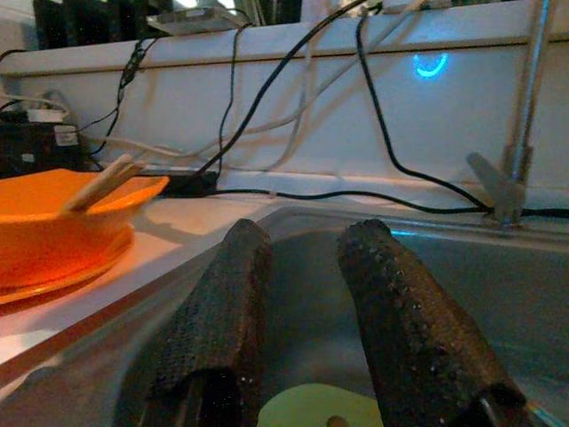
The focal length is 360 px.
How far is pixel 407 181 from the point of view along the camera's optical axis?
46.4 centimetres

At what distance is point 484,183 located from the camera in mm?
368

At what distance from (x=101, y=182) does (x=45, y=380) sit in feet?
0.36

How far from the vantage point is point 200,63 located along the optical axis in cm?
53.9

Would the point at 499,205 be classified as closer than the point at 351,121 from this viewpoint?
Yes

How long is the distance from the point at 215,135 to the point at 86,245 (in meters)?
0.34

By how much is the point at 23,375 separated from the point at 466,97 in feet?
1.55

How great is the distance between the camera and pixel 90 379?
0.17 metres

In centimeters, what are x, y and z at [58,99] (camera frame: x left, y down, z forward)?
(43.3, -22.0, 68.9)

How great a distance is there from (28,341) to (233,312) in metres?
0.20

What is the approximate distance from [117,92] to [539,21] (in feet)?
1.97

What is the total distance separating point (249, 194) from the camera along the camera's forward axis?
1.783 feet

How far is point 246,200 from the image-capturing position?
1.711 feet

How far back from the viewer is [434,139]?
1.440 ft

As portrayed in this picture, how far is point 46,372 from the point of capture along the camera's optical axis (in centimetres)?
17.5

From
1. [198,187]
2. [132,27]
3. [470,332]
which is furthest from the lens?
[132,27]

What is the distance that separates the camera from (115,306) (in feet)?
0.78

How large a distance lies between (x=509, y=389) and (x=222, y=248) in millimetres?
63

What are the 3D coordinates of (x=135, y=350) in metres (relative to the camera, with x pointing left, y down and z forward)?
(0.083, 0.080, 0.202)

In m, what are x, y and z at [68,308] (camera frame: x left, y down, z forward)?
(0.140, 0.064, 0.235)

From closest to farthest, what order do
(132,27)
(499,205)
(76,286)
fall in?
1. (76,286)
2. (499,205)
3. (132,27)

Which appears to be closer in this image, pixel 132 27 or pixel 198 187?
pixel 198 187

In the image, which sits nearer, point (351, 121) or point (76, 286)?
point (76, 286)
